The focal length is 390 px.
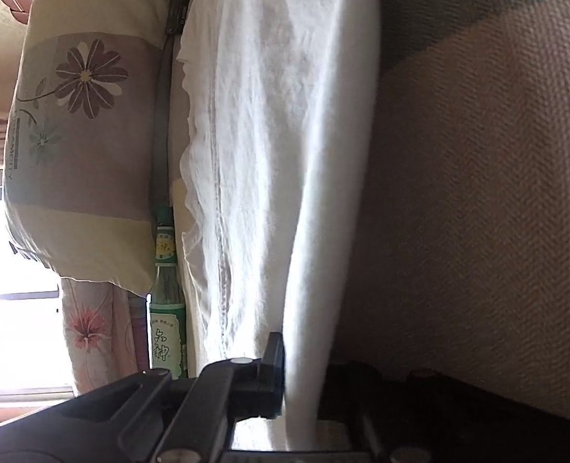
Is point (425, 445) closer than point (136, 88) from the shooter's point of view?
Yes

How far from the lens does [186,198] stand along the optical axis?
34.6 cm

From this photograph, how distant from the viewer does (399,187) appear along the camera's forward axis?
9.5cm

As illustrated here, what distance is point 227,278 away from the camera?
10.29 inches

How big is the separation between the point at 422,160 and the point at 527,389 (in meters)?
0.056

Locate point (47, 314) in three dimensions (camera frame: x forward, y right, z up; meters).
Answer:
(2.223, -1.578, -0.528)

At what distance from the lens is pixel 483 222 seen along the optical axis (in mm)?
72

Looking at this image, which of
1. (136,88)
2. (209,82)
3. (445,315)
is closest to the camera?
(445,315)

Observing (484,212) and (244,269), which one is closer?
(484,212)

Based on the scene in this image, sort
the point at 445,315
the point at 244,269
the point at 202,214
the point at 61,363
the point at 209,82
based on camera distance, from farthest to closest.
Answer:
the point at 61,363
the point at 202,214
the point at 209,82
the point at 244,269
the point at 445,315

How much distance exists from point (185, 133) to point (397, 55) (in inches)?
11.97

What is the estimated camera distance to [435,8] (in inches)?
3.00

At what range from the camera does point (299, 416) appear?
0.096m

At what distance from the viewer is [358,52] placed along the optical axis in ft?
0.276

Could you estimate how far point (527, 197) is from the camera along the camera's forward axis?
6.2 cm

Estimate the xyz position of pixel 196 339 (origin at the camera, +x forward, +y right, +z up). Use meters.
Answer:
(0.391, -0.092, -0.111)

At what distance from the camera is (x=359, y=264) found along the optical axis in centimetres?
11.4

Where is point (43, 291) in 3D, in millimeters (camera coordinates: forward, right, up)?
(2211, -1585, -374)

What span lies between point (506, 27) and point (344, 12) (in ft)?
0.127

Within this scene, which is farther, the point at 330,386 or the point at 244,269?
the point at 244,269

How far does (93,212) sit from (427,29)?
0.470 meters

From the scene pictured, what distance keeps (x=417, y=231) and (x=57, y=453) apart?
0.091 m

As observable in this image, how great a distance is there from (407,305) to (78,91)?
0.490 metres
